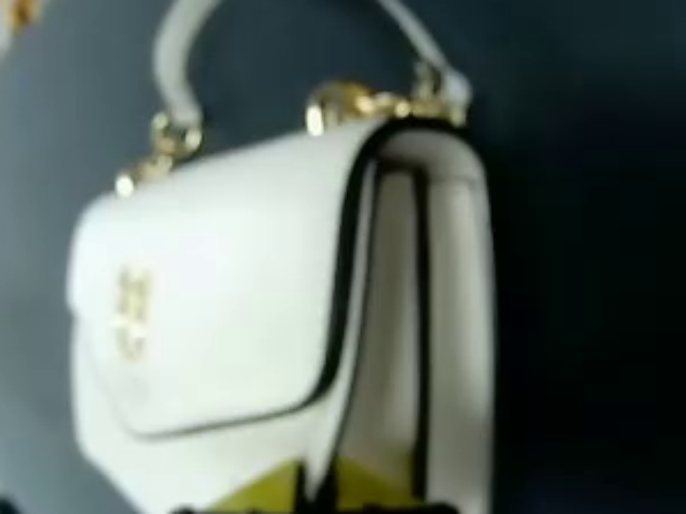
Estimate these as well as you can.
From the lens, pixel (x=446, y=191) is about 124 millimetres away.
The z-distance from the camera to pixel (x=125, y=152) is 279 millimetres.
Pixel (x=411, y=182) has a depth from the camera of 123 millimetres.
